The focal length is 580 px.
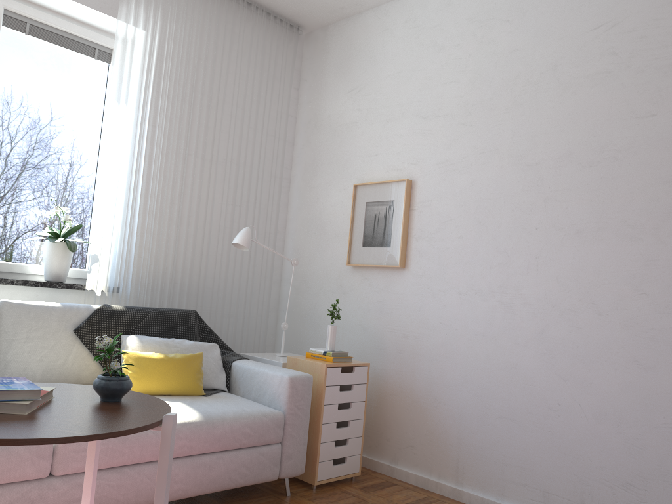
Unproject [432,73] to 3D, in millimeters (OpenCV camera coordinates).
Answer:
(571, -1116, 3434)

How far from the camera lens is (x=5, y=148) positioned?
10.3ft

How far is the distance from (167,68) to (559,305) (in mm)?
2550

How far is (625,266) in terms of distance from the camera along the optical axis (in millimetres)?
2571

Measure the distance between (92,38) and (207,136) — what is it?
2.78ft

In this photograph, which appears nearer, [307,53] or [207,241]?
[207,241]

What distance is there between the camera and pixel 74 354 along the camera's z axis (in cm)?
276

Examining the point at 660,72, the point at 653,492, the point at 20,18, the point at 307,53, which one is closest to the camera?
the point at 653,492

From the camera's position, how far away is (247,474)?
2.59 meters

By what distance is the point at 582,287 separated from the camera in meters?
2.69

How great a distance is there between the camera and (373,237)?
3.57 meters

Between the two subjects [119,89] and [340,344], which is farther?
[340,344]

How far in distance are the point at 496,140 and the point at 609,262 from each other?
0.89 meters

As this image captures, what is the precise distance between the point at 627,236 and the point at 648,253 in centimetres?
12

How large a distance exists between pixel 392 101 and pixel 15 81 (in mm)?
2146

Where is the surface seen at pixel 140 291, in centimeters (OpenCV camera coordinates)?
(-113, 17, 336)

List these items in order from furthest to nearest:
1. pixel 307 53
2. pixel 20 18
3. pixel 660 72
pixel 307 53
pixel 20 18
pixel 660 72

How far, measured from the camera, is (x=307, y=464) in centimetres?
300

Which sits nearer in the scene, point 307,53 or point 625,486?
point 625,486

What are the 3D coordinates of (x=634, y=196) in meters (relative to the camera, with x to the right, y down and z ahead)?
(1.32, -0.29, 2.57)

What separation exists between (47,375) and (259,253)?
163 cm

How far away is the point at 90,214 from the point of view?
11.4 ft

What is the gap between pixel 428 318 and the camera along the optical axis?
3272 millimetres
